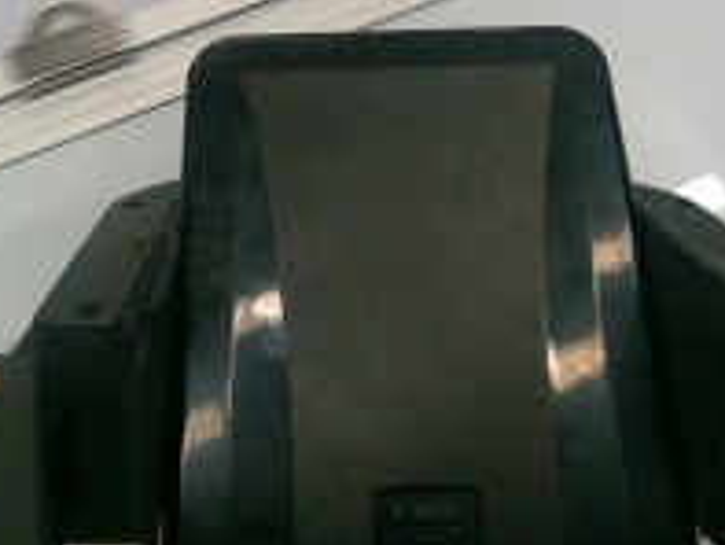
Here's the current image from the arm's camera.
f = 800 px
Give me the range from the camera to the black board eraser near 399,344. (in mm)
78
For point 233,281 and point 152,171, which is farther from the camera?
point 152,171
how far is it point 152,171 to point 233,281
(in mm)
48
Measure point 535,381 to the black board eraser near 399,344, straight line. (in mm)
13
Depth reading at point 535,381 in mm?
77
